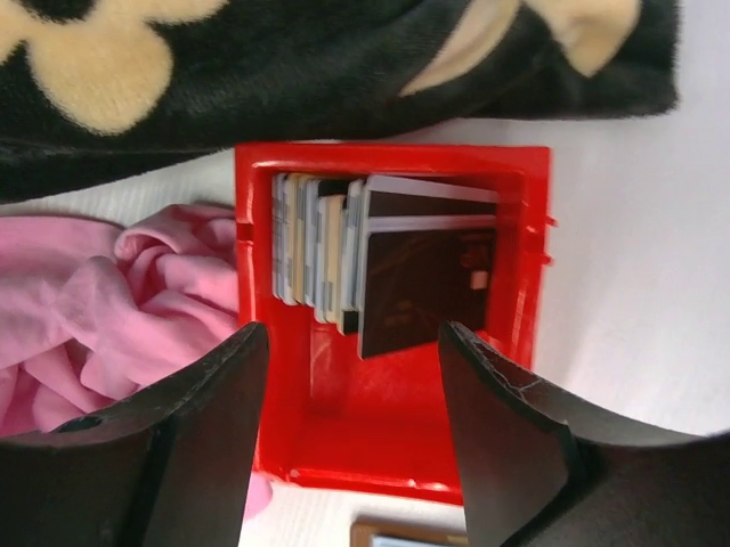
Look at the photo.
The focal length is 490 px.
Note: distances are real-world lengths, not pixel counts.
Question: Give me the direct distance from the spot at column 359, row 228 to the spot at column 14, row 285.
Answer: 0.207 meters

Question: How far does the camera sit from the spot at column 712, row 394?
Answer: 0.256 meters

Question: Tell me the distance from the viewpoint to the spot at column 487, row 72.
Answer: 0.220 meters

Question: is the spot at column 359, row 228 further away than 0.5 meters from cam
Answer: No

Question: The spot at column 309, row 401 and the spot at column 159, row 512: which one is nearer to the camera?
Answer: The spot at column 159, row 512

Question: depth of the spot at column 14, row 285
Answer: 0.269 meters

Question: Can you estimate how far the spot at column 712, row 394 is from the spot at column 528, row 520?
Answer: 0.243 meters

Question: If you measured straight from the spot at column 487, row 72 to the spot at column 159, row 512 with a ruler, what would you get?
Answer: 0.213 meters

